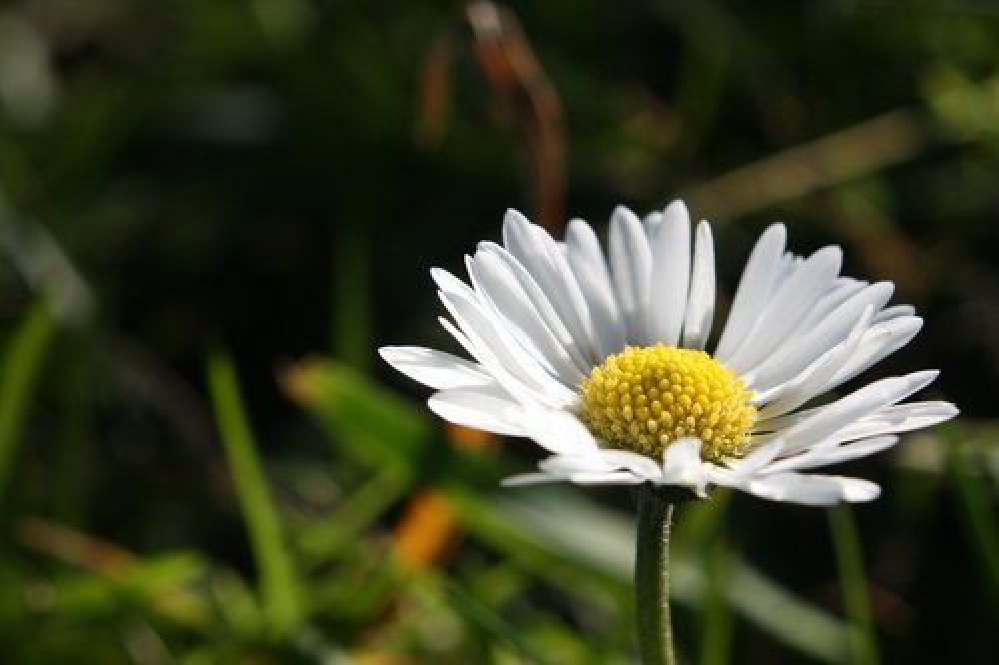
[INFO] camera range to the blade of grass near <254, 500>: 13.8 centimeters
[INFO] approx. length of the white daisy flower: 2.5 centimeters
